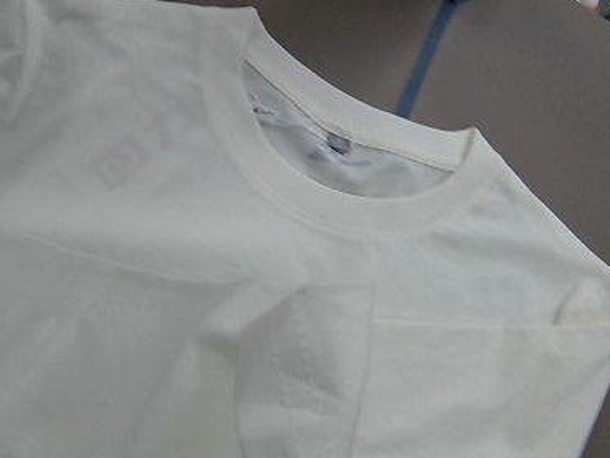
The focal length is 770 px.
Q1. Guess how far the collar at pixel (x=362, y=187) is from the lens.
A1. 46.1 centimetres

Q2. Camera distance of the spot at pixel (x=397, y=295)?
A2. 45.8 centimetres

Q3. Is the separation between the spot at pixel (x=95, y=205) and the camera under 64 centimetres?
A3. yes

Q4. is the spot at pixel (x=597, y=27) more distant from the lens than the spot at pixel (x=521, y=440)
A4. yes

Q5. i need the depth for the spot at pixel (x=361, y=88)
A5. 47.3 centimetres

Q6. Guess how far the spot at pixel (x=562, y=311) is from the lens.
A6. 50.0 centimetres

